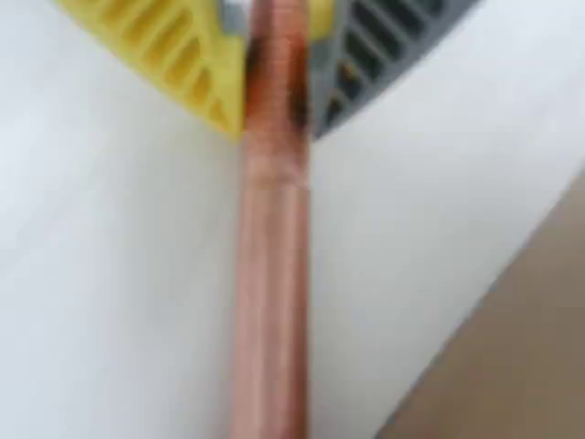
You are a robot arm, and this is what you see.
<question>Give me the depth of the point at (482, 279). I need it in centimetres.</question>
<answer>Looks like 12.3 centimetres.</answer>
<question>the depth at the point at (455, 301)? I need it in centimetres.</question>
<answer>Maybe 12.5 centimetres.</answer>
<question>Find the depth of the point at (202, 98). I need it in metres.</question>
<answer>Depth: 0.094 metres.</answer>
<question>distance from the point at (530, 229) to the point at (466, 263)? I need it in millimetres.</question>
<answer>Estimated: 20 millimetres.</answer>
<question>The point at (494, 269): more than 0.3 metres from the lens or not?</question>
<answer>No.</answer>
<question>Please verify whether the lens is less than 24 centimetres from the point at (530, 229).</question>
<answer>Yes.</answer>
